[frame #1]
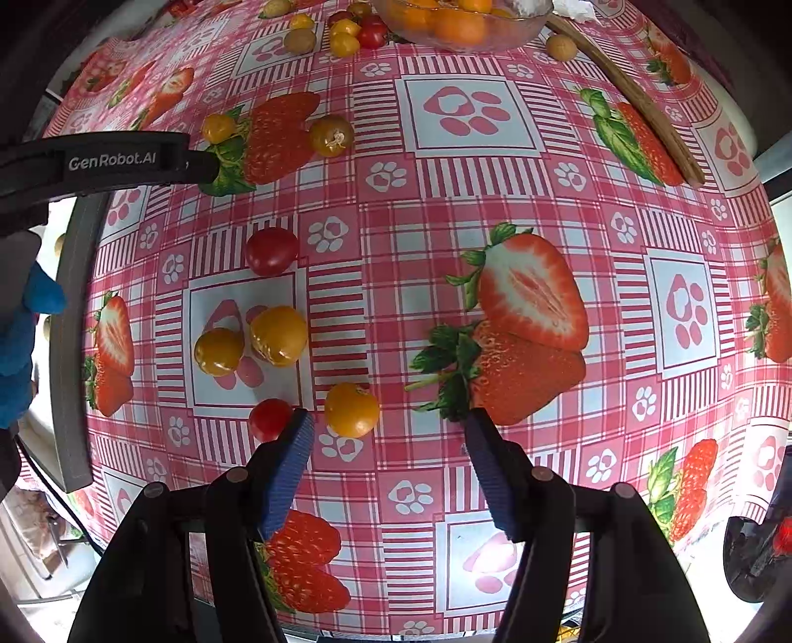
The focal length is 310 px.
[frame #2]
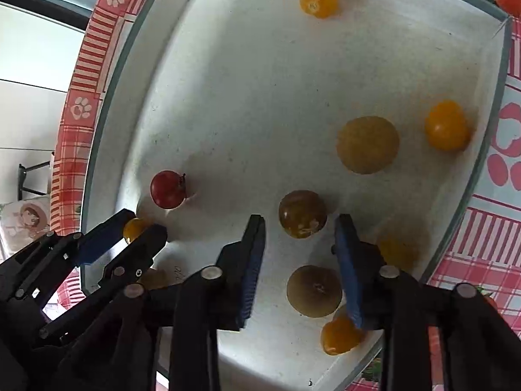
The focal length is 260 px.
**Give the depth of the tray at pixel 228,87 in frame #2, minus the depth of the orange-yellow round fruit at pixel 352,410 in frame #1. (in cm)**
3.7 cm.

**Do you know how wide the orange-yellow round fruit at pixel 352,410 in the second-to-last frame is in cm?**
2.2 cm.

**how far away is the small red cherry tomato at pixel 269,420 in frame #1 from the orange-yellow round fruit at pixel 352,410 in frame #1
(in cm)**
3.6 cm.

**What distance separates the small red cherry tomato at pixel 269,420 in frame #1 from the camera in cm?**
11.6 cm.

